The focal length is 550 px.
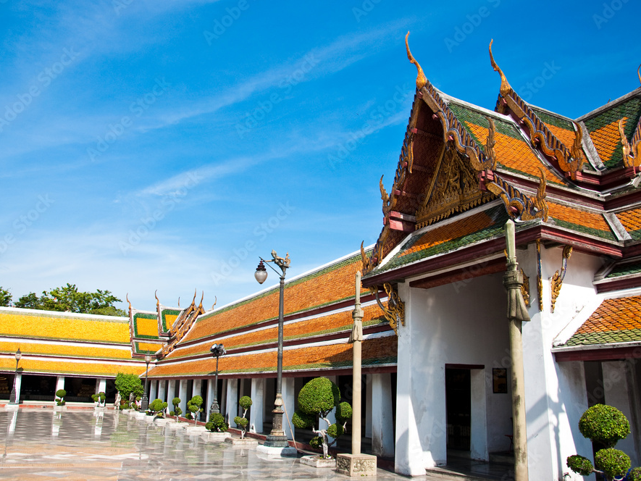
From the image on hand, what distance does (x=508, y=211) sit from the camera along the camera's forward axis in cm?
907

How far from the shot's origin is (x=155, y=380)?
36697mm

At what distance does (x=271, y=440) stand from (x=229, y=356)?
10.6m

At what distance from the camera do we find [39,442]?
55.0 ft

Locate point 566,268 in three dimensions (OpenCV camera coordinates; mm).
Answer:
(3880, 441, 8695)

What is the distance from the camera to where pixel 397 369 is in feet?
37.6

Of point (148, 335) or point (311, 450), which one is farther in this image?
point (148, 335)

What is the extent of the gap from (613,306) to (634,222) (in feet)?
6.05

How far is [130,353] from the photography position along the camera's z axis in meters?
45.5

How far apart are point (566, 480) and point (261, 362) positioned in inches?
567

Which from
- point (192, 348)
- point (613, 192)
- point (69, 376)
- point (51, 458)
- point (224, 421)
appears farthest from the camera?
point (69, 376)

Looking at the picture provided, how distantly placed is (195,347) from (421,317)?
2453 cm

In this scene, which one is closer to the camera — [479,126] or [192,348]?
[479,126]

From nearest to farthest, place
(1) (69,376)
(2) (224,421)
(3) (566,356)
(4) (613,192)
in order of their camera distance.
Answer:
1. (3) (566,356)
2. (4) (613,192)
3. (2) (224,421)
4. (1) (69,376)

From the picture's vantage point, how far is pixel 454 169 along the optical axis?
11.6 metres

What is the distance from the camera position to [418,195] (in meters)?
12.4

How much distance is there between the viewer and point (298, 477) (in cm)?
1073

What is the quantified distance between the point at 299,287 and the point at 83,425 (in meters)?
11.5

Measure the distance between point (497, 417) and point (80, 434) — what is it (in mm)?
15394

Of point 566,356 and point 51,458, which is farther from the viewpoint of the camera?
point 51,458

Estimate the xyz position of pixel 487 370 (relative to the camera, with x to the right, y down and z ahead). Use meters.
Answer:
(3.71, 2.90, 12.27)

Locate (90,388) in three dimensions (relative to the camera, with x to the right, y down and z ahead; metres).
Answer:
(-18.71, 12.03, 44.62)

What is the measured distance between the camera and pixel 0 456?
1323cm
